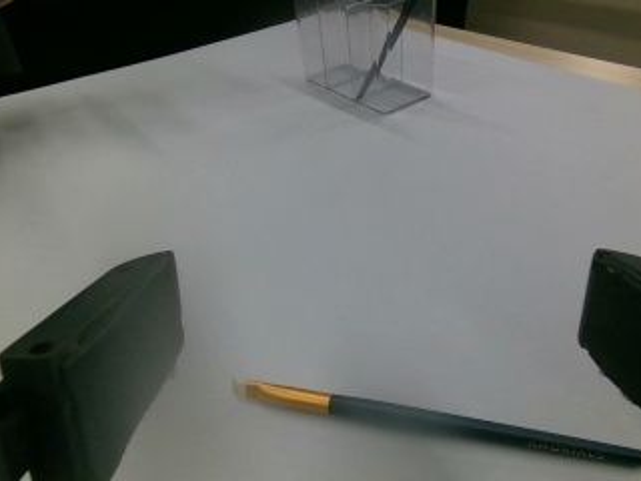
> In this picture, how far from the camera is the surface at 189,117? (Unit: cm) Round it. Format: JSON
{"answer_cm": 41}
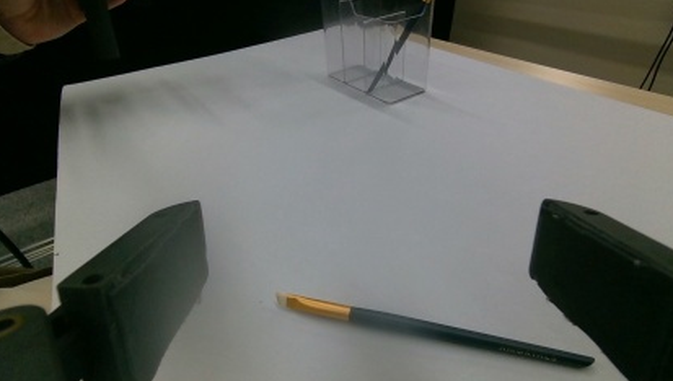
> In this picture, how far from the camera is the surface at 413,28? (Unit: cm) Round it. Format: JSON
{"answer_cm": 35}
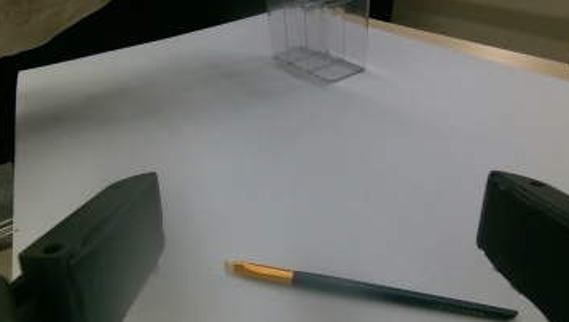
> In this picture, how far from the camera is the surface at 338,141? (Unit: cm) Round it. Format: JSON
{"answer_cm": 30}
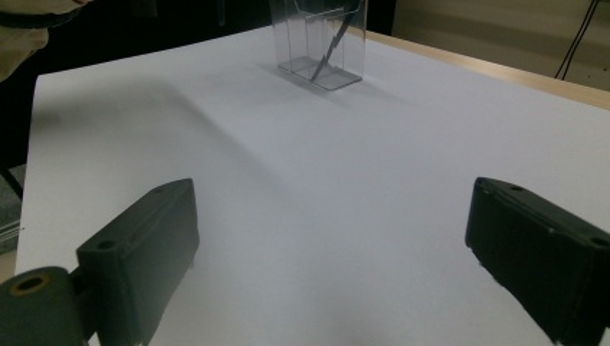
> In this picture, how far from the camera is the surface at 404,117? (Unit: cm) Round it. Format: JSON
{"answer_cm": 32}
